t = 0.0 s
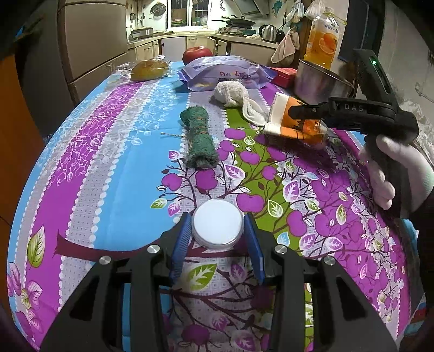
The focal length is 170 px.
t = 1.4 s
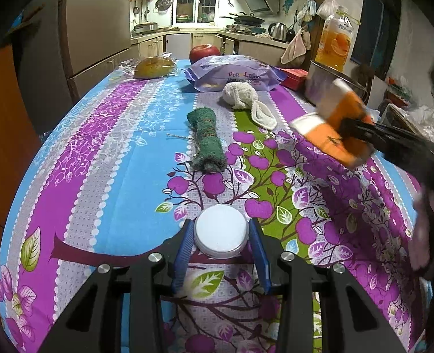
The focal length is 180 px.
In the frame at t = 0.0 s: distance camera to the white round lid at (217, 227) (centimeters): 11
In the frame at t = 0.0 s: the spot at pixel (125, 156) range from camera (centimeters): 16
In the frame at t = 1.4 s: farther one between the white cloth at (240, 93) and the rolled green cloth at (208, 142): white cloth
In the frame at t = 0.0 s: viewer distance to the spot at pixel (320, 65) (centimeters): 32
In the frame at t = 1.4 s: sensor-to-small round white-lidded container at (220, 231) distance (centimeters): 11
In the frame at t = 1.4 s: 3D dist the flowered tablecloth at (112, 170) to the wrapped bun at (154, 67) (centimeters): 29
